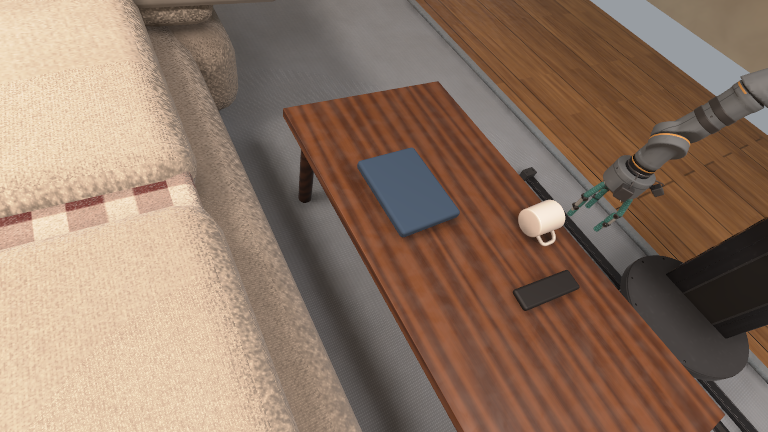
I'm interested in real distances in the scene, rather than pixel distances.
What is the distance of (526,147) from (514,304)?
4.096 feet

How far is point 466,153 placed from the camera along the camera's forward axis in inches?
49.64

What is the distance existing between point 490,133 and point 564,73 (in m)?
1.031

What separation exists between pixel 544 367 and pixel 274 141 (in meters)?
1.322

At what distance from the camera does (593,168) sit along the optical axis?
80.65 inches

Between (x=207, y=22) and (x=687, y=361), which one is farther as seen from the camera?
(x=207, y=22)

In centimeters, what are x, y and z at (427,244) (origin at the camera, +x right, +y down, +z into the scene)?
(11.7, 7.6, 101.9)

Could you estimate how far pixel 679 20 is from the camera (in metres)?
3.588

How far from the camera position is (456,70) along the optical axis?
7.444 ft

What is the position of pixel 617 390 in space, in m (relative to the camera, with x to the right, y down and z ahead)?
(0.552, 0.412, 0.897)

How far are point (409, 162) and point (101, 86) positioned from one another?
0.764m

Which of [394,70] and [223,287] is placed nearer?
[223,287]

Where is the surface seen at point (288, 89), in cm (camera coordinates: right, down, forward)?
(-46.6, -61.7, 185.2)

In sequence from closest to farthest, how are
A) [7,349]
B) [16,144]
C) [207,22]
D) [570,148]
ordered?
[7,349]
[16,144]
[207,22]
[570,148]

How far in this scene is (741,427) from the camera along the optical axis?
52.60 inches

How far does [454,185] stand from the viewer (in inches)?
45.87

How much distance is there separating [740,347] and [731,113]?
95.5 cm

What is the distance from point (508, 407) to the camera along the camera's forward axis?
821mm

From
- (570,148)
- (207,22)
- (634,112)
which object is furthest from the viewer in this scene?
(634,112)

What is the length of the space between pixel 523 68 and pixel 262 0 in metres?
1.826

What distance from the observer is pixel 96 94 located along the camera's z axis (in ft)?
2.620

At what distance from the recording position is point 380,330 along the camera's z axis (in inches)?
49.89
